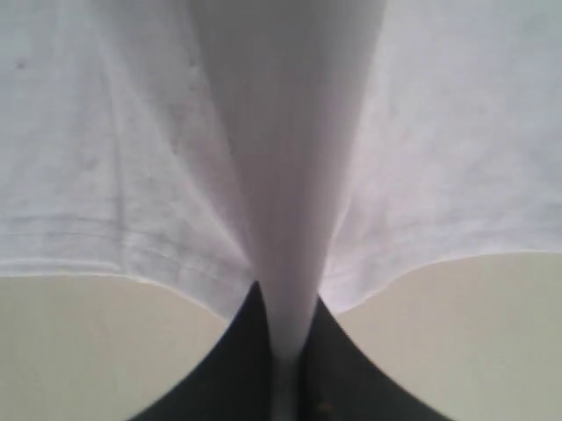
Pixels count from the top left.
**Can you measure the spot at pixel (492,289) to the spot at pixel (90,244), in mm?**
Straight line: 203 mm.

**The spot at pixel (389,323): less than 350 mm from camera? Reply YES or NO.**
YES

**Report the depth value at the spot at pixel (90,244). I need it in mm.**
Estimated at 215 mm.

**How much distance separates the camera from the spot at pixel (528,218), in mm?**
Looks like 213 mm.

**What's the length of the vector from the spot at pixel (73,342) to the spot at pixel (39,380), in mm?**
roughly 29 mm

